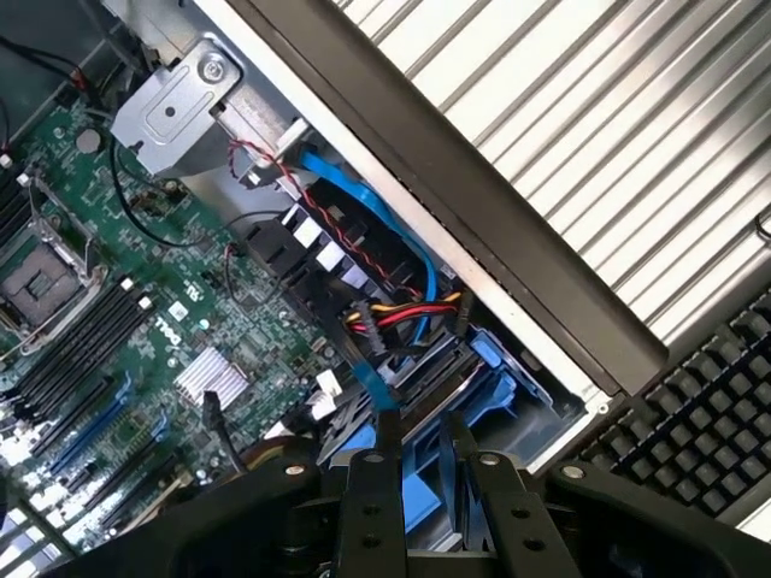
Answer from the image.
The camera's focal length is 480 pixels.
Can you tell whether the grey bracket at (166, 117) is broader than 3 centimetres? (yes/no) Yes
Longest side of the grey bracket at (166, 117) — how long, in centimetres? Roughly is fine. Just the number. 8
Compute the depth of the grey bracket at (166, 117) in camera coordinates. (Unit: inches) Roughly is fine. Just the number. 12
